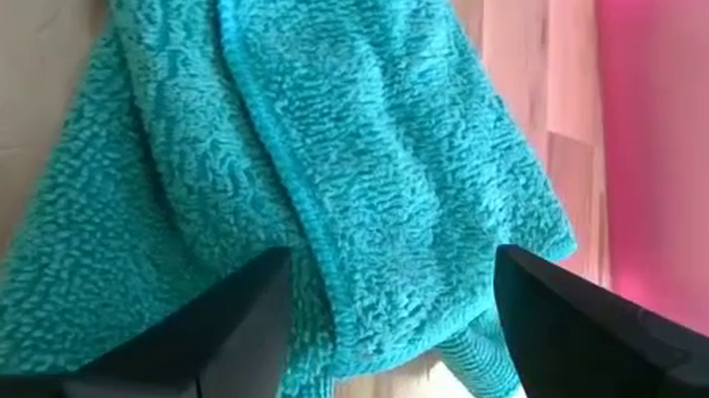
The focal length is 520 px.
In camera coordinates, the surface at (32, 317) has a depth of 9.2 cm.
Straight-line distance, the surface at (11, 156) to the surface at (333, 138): 6.8 cm.
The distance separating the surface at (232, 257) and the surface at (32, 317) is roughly 3.8 cm.
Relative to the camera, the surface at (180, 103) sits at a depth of 10.8 cm.
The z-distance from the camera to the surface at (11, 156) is 10.2 cm.
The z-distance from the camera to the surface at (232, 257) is 10.9 cm.
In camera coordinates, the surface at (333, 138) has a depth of 12.2 cm.
